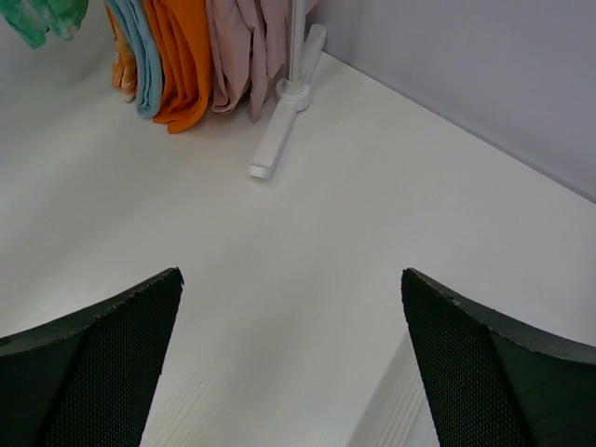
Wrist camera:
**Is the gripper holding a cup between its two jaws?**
No, the gripper isn't holding a cup.

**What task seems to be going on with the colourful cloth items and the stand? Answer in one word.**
Hanging

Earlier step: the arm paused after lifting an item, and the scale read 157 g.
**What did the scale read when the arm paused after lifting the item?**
157 g

**Depth to the surface at <16, 301>, please. Report lengths in cm. Digits only.**
41.9

**Tell me how far into the scene the table at <372, 186> sits, measured from the camera. Report lengths in cm. Digits only.**
55.2

**Could you estimate how far the surface at <323, 125> is from the camera? Report lengths in cm. Digits only.**
60.2

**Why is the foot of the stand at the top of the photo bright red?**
The foot of the stand is white, not red.

**What margin of depth does the surface at <278, 96> have over the surface at <115, 250>? Report lengths in cm. Digits only.**
12.8

